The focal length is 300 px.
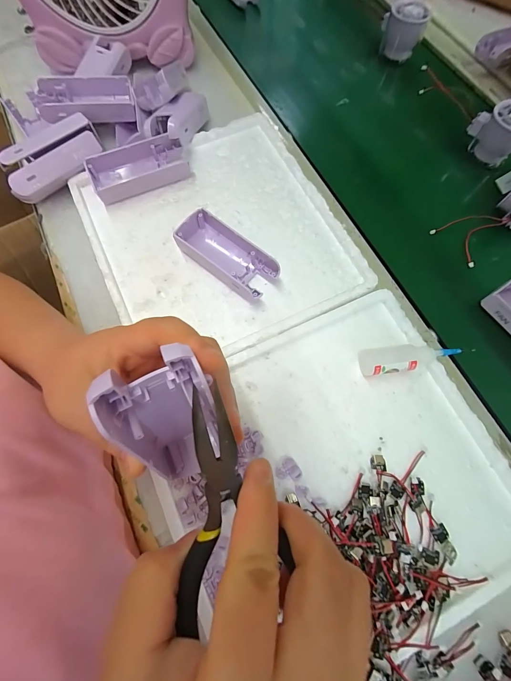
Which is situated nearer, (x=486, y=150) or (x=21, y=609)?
(x=21, y=609)

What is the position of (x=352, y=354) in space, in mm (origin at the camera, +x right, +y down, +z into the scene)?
(94, 14, 287)

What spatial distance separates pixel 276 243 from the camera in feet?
1.07

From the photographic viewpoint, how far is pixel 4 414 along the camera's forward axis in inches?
6.75

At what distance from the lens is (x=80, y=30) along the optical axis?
1.275 feet

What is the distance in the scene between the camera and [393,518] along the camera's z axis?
0.777ft

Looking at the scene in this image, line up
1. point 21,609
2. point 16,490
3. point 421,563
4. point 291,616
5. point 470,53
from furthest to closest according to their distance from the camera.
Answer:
point 470,53, point 421,563, point 16,490, point 21,609, point 291,616

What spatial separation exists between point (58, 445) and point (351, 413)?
0.756ft

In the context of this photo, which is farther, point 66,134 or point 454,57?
point 454,57

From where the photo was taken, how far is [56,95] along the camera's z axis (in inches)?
14.24

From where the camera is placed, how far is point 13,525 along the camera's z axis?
15.0 cm

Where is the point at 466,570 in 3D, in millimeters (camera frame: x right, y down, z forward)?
(164, 179, 229)

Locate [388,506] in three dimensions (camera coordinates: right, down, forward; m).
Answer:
(0.108, 0.135, 0.240)

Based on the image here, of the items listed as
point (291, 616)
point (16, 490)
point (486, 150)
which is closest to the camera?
point (291, 616)

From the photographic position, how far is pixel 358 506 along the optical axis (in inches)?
9.44

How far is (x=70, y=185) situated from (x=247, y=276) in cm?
23.5

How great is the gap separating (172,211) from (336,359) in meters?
0.25

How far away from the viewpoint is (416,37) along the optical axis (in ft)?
1.42

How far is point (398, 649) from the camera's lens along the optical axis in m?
0.21

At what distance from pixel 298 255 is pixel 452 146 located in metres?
0.31

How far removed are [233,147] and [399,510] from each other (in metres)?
0.42

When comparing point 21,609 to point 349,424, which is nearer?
point 21,609

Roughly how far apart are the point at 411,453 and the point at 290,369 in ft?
0.41
